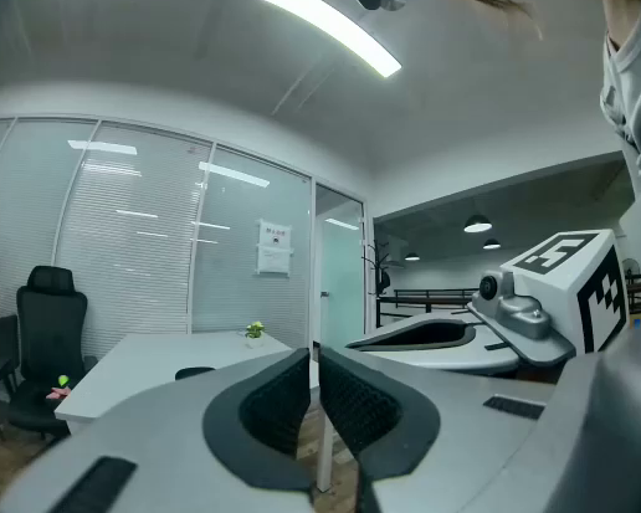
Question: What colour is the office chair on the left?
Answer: Black

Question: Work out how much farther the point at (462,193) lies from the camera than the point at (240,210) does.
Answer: Around 0.9 feet, I think.

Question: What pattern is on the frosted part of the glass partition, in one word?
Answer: Stripes

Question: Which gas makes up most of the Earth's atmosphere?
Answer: Nitrogen

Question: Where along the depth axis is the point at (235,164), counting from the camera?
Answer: Depth: 4.8 feet.

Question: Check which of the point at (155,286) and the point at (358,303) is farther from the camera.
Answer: The point at (358,303).

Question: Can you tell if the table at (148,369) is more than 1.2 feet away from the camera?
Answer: Yes.

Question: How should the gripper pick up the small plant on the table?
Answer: Grip it gently by its base and keep it upright so the leaves aren't crushed.

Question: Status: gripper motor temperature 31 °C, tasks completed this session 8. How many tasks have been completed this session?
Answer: 8 tasks have been completed this session.

